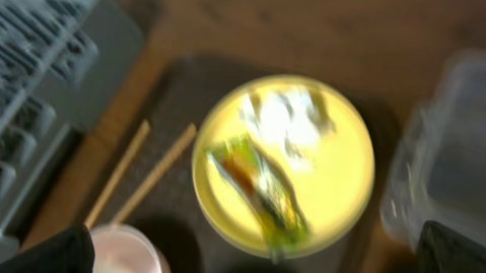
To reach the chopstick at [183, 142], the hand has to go left.
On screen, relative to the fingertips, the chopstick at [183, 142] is higher.
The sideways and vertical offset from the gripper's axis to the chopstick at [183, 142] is 3.1 inches to the left and 4.1 inches down.
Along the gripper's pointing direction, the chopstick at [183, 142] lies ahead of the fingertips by 11.0 inches.
